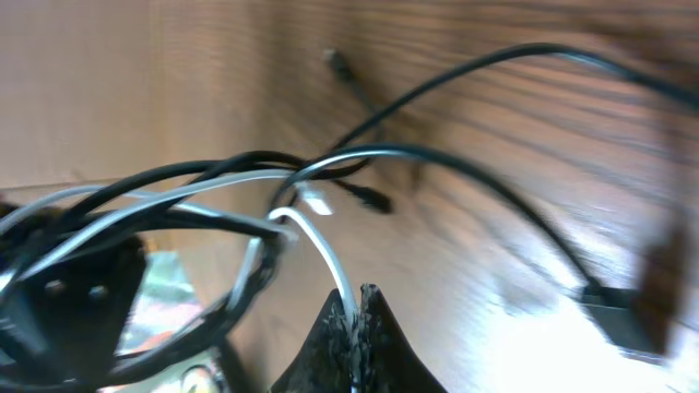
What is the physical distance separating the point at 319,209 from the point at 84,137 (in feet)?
2.347

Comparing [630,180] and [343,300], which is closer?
[343,300]

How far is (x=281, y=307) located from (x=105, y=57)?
0.666 m

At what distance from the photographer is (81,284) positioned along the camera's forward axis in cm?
19.3

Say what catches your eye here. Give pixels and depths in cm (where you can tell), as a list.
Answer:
- black plug (376, 201): 23.4 cm
- white cable (327, 257)

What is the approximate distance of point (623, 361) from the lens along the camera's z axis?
0.130 m

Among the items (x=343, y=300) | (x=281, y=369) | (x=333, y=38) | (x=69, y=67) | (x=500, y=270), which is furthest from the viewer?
(x=69, y=67)

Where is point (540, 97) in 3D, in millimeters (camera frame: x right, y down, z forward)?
(78, -39, 142)

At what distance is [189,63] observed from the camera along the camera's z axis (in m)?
0.569

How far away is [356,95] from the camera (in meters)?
0.236

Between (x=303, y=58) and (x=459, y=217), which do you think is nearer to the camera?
(x=459, y=217)

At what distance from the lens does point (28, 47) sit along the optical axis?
0.645m

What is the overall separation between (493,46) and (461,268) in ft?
0.353

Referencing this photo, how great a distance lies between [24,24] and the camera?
630 mm

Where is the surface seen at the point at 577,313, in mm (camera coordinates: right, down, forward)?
(92, 48, 140)

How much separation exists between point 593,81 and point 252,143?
0.329 metres

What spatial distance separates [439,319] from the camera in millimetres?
201

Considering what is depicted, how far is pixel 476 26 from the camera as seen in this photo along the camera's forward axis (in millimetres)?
161
